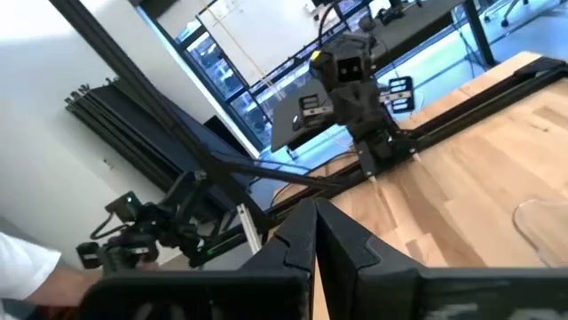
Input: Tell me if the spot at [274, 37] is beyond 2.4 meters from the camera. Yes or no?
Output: yes
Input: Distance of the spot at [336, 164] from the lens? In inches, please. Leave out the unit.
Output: 32.3
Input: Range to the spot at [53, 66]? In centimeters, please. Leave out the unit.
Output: 263.0
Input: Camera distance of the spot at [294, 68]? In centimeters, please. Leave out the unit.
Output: 321.2
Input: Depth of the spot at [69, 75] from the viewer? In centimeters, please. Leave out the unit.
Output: 270.0
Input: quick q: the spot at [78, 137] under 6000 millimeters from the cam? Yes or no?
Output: yes
